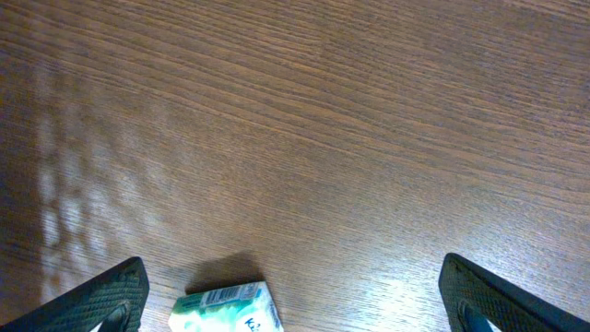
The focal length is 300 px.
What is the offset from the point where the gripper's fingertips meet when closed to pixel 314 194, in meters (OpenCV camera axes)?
(0.014, -0.015, 0.113)

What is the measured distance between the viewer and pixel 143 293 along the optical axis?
0.093 m

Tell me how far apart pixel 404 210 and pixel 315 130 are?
3.24 inches

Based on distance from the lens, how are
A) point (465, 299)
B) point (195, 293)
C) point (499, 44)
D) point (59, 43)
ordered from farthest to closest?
1. point (195, 293)
2. point (59, 43)
3. point (499, 44)
4. point (465, 299)

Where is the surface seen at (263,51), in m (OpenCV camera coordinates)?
(-0.020, -0.071, 0.184)

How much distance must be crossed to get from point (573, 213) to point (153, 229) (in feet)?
0.966

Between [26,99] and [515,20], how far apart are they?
0.318 meters

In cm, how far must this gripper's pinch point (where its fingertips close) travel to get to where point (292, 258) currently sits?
13.4

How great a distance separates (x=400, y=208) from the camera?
0.672 feet

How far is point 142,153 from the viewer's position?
8.35 inches

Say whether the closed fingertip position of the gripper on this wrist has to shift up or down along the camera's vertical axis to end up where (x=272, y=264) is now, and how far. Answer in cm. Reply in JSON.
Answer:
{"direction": "down", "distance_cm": 4.0}

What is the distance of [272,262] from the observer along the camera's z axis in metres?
0.227

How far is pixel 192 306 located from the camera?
222mm

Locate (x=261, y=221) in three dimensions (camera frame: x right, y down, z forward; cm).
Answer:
(-2.5, 4.0, 21.8)

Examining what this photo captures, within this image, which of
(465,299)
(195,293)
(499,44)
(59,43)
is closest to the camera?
(465,299)

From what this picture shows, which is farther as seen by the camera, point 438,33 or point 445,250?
point 445,250

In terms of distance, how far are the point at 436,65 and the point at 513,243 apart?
0.134 m

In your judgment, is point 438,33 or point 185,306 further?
point 185,306

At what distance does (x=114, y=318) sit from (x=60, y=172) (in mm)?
195

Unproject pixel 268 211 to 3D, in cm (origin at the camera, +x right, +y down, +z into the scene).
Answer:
(-2.0, 3.2, 21.5)

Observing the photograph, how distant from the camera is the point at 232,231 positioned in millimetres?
223

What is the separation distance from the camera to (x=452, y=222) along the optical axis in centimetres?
20.4

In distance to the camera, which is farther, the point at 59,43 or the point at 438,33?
the point at 59,43

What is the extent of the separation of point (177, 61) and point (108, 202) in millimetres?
121

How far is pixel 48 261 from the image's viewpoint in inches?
9.78

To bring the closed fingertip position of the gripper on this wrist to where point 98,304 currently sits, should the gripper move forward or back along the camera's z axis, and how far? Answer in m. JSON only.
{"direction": "back", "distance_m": 0.023}

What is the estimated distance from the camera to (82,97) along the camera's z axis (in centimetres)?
20.4
